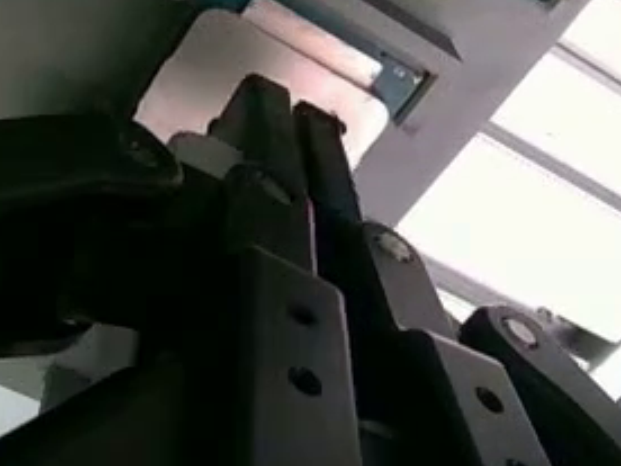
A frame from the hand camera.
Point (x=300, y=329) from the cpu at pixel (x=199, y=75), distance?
About 85 mm.
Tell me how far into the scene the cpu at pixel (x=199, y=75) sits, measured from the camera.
About 164 mm.
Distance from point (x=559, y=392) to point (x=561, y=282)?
About 120 mm.
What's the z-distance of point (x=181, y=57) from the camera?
About 161 mm.
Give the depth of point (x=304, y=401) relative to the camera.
About 81 mm.
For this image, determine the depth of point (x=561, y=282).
About 227 mm.
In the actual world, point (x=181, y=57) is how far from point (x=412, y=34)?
About 43 mm.
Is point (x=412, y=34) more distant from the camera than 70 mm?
Yes.
